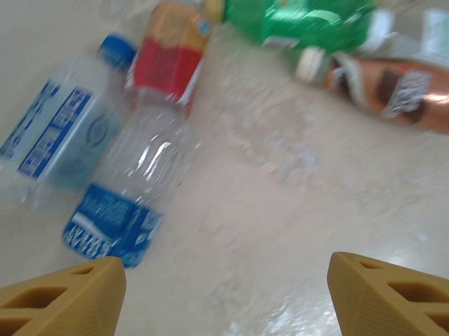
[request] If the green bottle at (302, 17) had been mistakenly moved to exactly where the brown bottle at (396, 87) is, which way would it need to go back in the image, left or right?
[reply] left
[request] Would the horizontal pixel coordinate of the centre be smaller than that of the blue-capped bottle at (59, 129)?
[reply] no
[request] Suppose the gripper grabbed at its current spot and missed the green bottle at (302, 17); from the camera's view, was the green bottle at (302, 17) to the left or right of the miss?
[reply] right
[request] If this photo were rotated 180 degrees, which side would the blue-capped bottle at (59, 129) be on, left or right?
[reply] right
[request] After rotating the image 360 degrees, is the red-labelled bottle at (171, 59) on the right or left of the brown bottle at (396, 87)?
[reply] left
